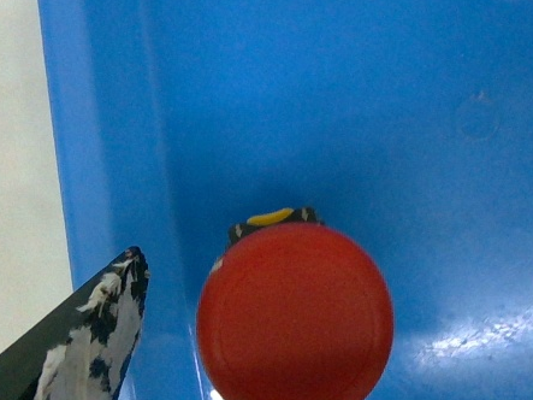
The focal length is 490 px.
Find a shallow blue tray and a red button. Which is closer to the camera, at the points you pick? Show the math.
Shallow blue tray: at (309, 33), depth ≈ 18.1 cm
Red button: at (295, 325), depth ≈ 9.4 cm
Depths: 9.4 < 18.1
Closer to the camera: red button
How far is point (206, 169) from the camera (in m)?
0.17
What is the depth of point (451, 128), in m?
0.18
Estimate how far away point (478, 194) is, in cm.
17.5
